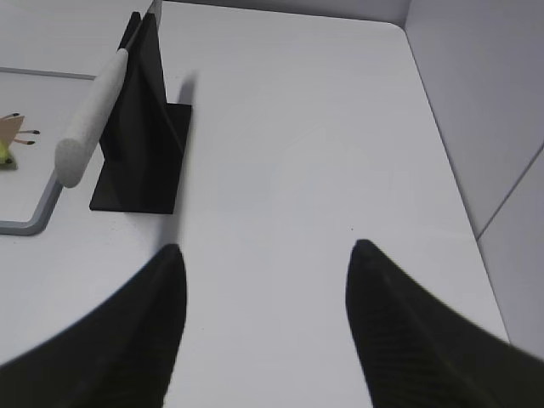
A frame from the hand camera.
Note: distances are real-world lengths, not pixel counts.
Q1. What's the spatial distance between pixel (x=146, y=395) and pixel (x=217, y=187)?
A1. Around 35.7 cm, point to point.

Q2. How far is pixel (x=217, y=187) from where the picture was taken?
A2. Somewhere near 43.6 cm.

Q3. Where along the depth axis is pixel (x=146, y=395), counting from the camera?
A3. The camera is 8.3 cm from pixel (x=146, y=395).

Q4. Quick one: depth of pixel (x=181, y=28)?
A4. 60.6 cm, roughly.

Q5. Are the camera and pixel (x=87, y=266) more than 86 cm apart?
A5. no

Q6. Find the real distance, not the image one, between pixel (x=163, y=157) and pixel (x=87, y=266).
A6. 13.7 cm

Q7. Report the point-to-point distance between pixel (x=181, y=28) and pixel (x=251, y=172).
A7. Around 28.4 cm.

